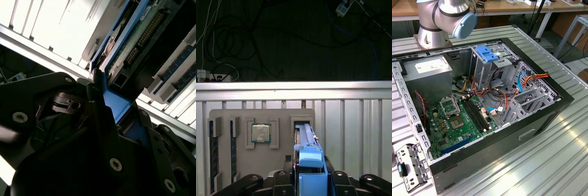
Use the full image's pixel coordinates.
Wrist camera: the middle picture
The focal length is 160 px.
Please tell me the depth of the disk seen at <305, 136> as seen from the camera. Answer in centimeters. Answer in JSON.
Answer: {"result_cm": 18.7}
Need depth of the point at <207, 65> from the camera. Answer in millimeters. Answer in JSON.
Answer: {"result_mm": 1173}
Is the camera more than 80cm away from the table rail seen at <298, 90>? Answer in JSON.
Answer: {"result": false}
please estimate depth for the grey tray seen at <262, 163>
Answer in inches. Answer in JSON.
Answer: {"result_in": 12.7}
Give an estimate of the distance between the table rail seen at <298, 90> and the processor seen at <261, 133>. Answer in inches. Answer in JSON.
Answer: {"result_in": 4.4}
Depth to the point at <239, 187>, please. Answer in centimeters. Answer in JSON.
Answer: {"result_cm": 9.4}
